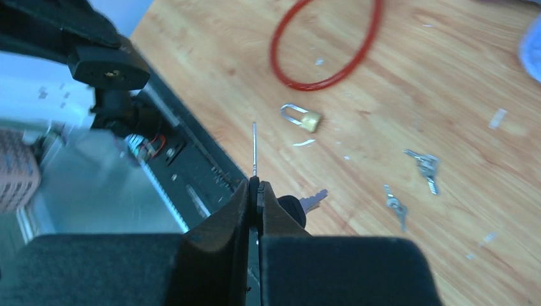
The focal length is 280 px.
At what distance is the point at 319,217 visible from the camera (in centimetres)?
41.2

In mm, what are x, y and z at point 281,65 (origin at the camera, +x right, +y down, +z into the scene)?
(24, -151, 483)

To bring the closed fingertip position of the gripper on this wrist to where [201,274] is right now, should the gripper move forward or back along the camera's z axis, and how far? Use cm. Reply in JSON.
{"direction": "back", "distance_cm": 10.2}

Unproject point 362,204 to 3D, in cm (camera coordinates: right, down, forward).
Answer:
(13.4, 7.6, 38.7)

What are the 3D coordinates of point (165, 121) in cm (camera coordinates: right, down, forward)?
(-21.8, -6.4, 58.3)

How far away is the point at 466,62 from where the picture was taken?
357mm

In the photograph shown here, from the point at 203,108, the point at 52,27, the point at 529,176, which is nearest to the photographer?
the point at 52,27

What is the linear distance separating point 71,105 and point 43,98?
0.035m

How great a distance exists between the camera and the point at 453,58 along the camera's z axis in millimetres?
364

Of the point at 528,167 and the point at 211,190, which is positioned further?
the point at 211,190

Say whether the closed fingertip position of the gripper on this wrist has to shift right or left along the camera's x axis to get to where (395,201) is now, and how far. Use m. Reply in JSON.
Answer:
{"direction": "right", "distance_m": 0.177}

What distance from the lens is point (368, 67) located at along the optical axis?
41.4cm

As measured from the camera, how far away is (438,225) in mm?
343

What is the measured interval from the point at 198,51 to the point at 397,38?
0.387 metres

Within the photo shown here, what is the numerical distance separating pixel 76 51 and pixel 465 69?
431 millimetres

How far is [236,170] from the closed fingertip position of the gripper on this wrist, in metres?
0.351

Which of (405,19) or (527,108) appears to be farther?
(405,19)

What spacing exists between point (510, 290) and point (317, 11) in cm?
46.5

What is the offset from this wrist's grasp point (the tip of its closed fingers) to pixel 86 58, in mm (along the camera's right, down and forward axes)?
(-127, -87, 50)

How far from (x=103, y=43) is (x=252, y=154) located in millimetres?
301

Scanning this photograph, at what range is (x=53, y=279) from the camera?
3.1cm

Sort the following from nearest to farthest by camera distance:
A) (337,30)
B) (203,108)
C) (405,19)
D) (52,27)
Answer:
(52,27)
(405,19)
(337,30)
(203,108)

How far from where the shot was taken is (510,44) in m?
0.338

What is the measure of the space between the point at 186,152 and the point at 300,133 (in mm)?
239

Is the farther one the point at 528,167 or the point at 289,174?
the point at 289,174

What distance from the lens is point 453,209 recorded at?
339mm

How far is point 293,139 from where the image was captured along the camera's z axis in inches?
17.73
